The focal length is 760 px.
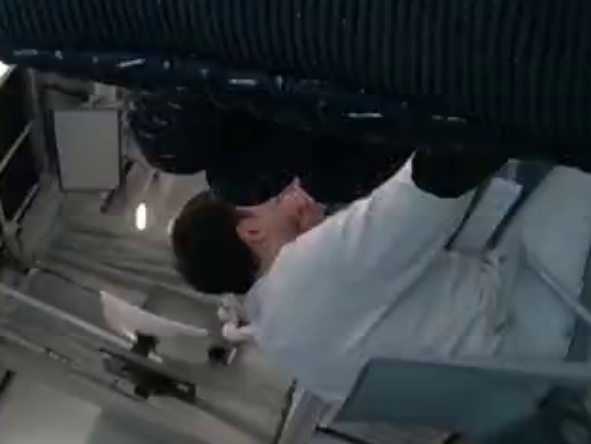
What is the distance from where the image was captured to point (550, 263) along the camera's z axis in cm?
143.8

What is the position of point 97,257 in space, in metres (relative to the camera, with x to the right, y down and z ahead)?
(-1.378, 0.251, 5.201)

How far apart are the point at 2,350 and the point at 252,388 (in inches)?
60.97

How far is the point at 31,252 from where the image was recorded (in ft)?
16.720

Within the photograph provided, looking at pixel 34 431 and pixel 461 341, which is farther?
pixel 34 431

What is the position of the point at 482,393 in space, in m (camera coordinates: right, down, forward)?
(0.337, 0.312, 1.378)

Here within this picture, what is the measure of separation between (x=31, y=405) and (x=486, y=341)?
3.773 m

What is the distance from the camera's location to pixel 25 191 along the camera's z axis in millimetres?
5059

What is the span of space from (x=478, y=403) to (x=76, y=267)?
4.163 m

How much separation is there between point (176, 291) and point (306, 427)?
154.5 centimetres

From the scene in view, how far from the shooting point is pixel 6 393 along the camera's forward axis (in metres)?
4.493

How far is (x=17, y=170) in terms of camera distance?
487.4 centimetres

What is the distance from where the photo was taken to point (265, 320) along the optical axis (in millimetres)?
1466

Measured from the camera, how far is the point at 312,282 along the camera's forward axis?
138.7 centimetres

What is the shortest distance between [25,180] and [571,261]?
426.9cm

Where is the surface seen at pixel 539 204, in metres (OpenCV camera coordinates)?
(0.475, -0.031, 1.522)

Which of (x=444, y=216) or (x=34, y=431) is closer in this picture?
(x=444, y=216)

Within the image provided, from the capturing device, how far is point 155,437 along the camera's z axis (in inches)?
174.64

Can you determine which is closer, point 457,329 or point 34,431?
point 457,329

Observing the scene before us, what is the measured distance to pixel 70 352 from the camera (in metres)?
4.514

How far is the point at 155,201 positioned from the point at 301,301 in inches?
169.05
